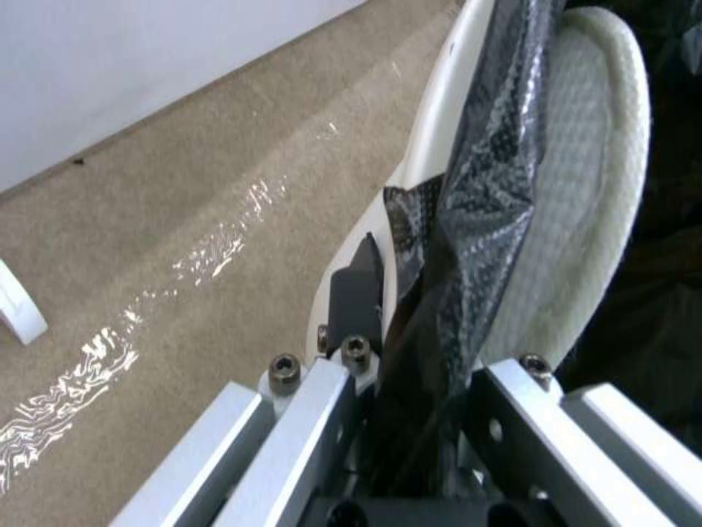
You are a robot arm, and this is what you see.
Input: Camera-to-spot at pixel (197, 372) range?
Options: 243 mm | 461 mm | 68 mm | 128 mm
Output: 461 mm
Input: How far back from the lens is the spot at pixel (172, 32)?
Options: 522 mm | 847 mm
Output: 522 mm
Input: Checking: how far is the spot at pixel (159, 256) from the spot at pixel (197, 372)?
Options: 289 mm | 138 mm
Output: 138 mm
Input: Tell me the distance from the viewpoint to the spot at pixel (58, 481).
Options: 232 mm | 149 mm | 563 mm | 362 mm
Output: 362 mm
